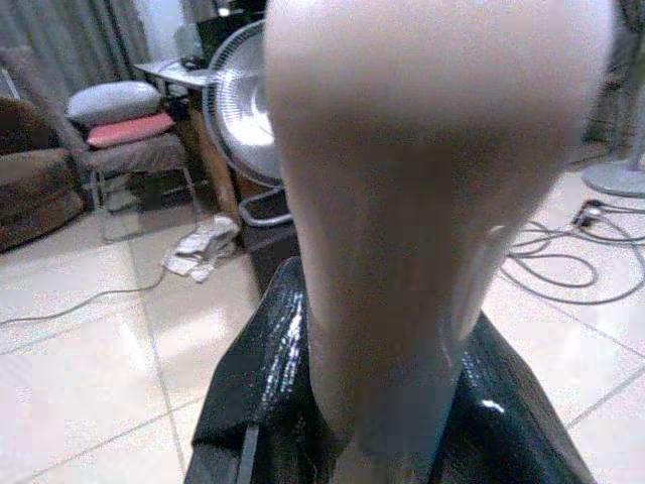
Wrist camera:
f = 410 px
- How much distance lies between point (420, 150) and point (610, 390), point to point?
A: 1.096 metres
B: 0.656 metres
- A
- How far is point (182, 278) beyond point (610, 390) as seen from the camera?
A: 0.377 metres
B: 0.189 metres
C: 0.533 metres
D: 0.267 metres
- C
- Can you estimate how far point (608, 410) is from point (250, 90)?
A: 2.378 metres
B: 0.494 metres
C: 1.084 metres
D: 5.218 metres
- C
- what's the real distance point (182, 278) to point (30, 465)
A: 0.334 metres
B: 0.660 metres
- B
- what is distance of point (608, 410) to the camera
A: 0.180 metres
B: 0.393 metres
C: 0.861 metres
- C
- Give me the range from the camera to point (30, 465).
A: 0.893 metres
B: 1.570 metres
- A
